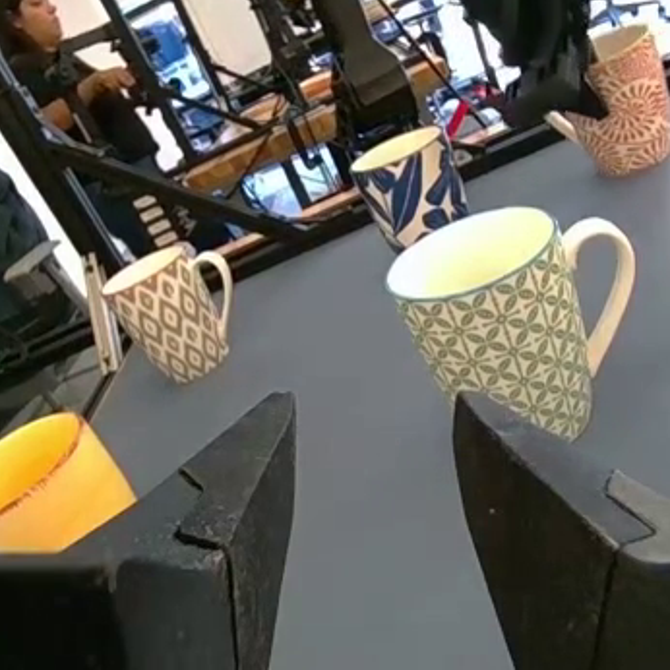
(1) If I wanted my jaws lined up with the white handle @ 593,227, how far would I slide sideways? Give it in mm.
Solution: Roughly 112 millimetres to the right.
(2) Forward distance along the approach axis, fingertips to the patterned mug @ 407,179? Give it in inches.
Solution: 16.9 inches or so.
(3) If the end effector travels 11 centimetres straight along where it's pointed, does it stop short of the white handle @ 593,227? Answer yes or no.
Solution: Yes.
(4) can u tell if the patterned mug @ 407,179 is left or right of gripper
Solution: Pretty sure it's right.
